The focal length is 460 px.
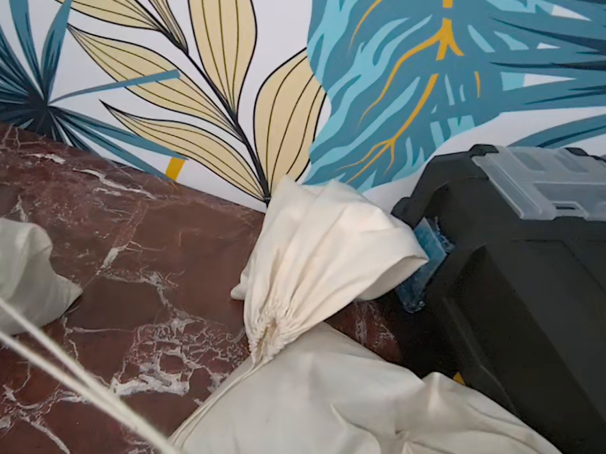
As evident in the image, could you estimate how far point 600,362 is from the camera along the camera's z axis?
0.964 feet

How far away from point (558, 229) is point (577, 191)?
60mm

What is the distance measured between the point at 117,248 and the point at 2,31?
335 millimetres

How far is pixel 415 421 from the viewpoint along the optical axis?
0.335 m

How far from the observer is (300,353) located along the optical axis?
0.361 metres

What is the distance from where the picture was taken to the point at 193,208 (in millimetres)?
597

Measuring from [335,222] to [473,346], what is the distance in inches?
5.36

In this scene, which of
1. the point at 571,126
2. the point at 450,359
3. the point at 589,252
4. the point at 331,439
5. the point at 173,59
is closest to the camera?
the point at 331,439

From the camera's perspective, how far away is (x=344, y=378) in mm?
336

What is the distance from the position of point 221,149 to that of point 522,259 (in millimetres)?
378

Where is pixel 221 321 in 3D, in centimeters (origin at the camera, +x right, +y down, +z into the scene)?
(-8.9, 9.3, 47.2)

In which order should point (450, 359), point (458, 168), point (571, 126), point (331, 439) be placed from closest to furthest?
point (331, 439) → point (450, 359) → point (458, 168) → point (571, 126)

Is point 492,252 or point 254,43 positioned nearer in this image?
point 492,252

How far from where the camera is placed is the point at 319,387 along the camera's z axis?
0.334 m

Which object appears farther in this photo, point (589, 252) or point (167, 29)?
point (167, 29)

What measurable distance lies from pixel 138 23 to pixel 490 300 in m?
0.466

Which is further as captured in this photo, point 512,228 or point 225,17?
point 225,17

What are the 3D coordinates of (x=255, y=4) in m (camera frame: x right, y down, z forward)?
(-0.056, -0.222, 0.501)

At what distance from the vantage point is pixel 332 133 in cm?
55.9

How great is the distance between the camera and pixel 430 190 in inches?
16.77

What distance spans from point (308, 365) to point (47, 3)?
1.705 feet

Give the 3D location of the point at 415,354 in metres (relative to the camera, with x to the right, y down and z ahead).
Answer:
(0.101, 0.114, 0.455)

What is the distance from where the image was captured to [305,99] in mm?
545
